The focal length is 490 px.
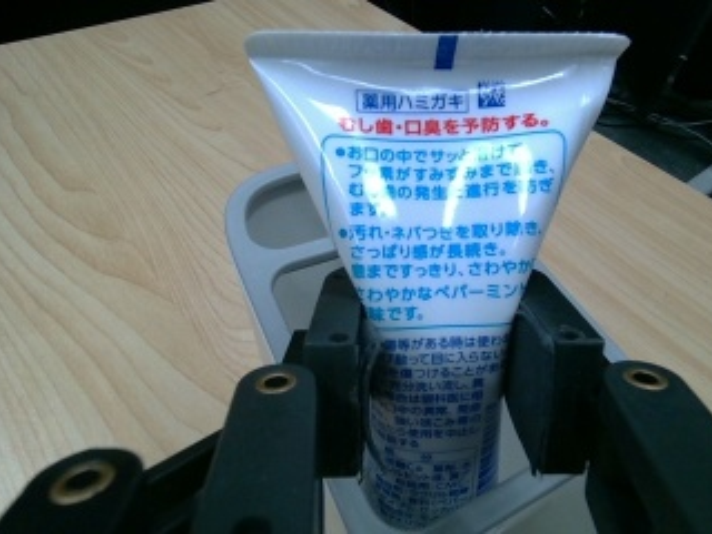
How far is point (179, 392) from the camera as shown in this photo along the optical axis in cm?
22.9

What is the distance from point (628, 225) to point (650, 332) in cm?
8.8

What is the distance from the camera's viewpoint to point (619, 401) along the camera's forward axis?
62 mm

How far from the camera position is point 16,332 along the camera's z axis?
0.25 metres

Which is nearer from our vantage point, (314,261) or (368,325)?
(368,325)

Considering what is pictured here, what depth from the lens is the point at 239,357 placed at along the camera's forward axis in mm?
241

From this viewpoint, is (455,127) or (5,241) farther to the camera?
(5,241)

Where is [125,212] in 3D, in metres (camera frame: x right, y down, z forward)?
(-0.139, -0.033, 0.304)

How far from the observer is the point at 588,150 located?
1.214 ft

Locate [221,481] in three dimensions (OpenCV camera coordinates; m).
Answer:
(-0.014, 0.023, 0.053)

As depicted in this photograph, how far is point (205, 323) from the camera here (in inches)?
9.98

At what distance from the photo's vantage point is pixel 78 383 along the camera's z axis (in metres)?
0.23

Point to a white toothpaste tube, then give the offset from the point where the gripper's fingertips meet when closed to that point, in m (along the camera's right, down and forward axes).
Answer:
(434, 210), offset (-0.005, -0.016, -0.034)

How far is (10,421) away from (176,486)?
20.2cm

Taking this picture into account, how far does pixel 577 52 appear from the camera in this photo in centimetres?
7.2

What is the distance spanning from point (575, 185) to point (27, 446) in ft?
1.14

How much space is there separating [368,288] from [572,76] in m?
0.05

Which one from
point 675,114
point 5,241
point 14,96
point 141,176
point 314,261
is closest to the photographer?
point 314,261
